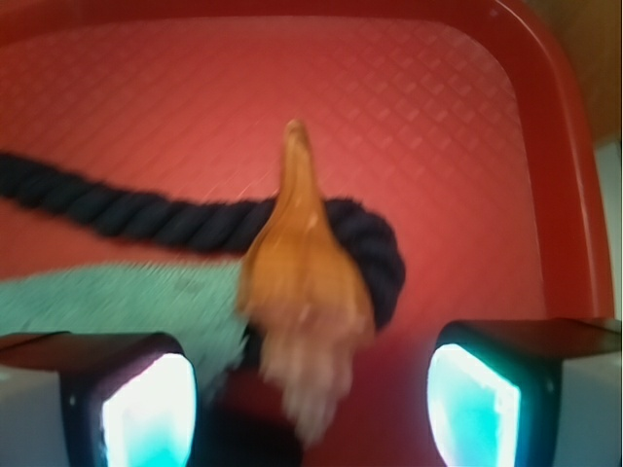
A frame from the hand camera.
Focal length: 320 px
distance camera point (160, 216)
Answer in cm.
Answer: About 10.9 centimeters.
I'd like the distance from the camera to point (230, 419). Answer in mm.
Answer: About 99 millimeters.
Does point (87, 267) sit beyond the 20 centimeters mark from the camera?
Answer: No.
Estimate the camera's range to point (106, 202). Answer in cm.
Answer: About 11.0 centimeters.
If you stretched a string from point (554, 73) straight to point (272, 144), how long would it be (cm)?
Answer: About 11.8 centimeters.
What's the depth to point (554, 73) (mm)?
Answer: About 118 millimeters.
